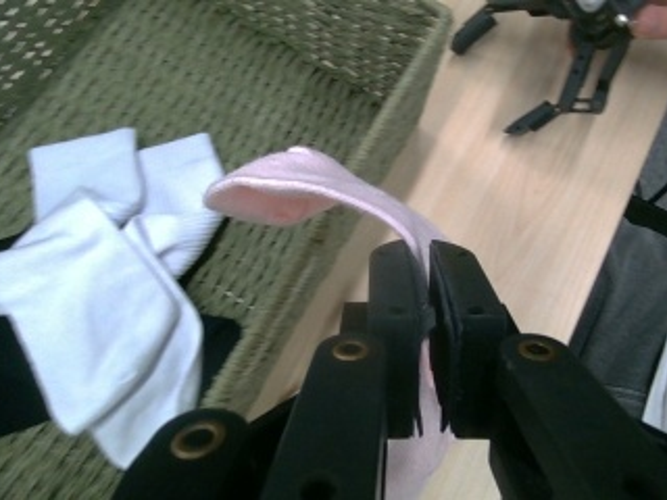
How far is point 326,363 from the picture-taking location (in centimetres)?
6.9

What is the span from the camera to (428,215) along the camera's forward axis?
1.123 feet

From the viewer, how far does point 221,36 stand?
36.3 centimetres

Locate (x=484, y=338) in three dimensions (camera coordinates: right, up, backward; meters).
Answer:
(0.026, -0.015, -0.077)

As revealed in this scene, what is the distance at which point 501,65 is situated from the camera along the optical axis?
37.5 centimetres

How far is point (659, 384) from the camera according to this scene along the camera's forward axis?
1.189ft

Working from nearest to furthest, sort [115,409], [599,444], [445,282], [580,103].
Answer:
1. [599,444]
2. [445,282]
3. [115,409]
4. [580,103]

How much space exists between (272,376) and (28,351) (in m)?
0.141

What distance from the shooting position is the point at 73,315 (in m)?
0.280

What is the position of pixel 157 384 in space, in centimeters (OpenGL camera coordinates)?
(-10.4, -8.0, -27.9)

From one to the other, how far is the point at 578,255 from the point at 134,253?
319 mm

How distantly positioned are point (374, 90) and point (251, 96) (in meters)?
0.094

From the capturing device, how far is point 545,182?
0.353 m

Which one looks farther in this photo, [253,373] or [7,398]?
[7,398]

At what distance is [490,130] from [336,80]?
13.1 cm

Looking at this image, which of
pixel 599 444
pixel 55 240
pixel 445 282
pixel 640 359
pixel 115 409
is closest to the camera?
pixel 599 444

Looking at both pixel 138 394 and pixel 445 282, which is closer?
pixel 445 282

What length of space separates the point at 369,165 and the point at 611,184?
0.778ft

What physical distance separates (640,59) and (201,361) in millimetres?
445

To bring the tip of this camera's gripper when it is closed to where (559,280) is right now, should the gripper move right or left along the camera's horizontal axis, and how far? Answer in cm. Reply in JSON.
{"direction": "right", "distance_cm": 15.5}

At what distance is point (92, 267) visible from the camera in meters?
0.287

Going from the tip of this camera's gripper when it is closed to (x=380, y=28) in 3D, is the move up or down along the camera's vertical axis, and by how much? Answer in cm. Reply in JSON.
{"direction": "up", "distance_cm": 14.8}

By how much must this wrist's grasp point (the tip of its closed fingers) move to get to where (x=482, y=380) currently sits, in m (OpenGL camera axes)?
(0.006, -0.016, 0.033)

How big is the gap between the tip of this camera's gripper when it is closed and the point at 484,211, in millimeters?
256

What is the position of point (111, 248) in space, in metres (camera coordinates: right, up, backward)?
(-0.135, 0.001, -0.291)

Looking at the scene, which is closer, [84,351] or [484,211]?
[84,351]

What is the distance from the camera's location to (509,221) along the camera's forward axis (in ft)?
1.129
